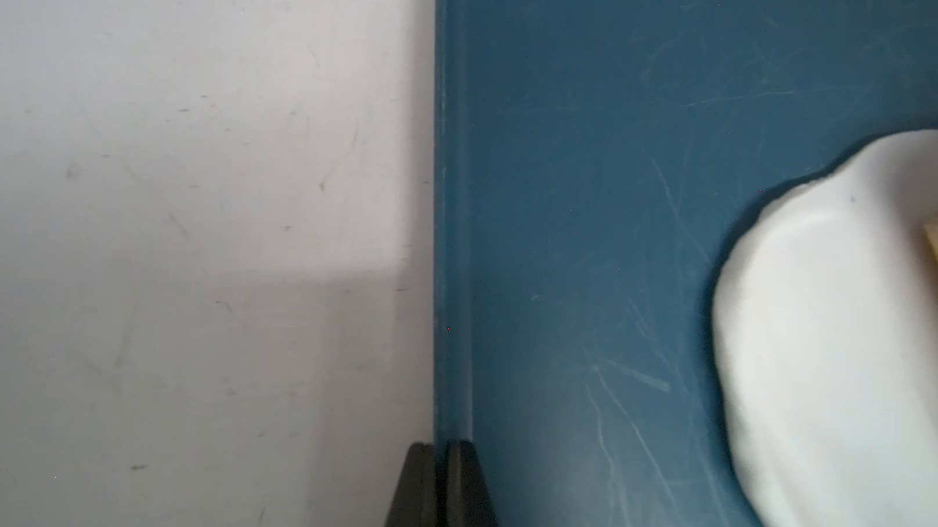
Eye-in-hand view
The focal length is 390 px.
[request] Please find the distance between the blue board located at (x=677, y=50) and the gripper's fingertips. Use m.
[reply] approx. 0.121 m
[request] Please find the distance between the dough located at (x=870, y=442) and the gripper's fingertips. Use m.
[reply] approx. 0.104 m
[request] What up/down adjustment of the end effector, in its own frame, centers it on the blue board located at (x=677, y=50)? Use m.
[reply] up: 0.082 m
